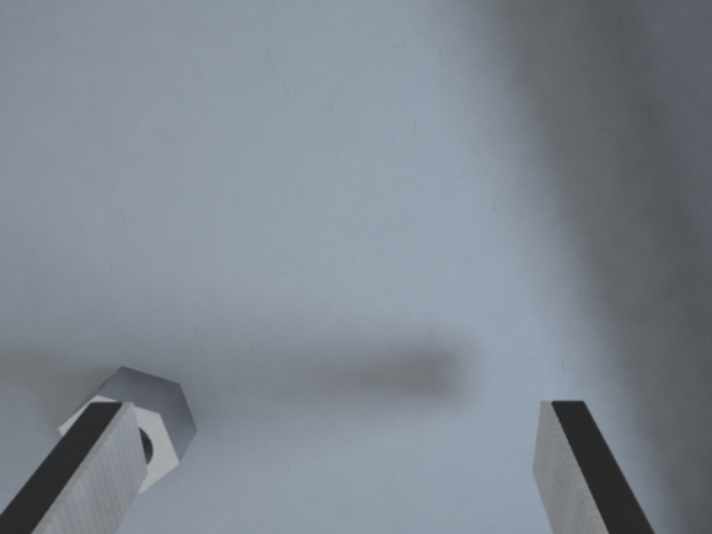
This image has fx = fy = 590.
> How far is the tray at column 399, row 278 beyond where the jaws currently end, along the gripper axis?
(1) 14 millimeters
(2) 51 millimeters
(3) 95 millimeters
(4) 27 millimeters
4
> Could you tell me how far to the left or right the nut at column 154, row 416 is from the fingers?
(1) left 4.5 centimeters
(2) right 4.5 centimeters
1
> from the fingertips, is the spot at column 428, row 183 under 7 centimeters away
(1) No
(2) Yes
2
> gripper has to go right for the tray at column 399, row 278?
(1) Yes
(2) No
1
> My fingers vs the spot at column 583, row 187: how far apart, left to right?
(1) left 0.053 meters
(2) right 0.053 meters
2
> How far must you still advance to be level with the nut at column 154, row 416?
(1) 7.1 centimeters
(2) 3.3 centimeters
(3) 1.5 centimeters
3
